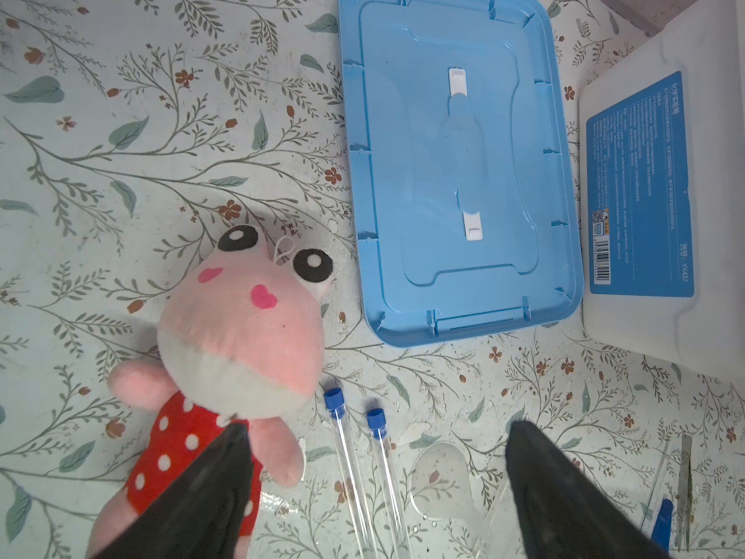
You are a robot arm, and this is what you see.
Picture this frame reflected across its horizontal center line. On which side of the pink plush, right or left, does the blue lid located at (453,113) land?
Right.
If I crop a thin strip at a time from the right side, which of the blue lid or the pink plush stays in the picture longer?
The pink plush.
A rope from the camera is just long enough to reach the pink plush. Would it reach the blue lid too?
No.
To focus on the blue lid instead of the pink plush, should a photographer set the lens farther or nearer?
Farther.
Pushing a blind up over this picture from the bottom, which disappears first: the blue lid or the pink plush?
The pink plush.
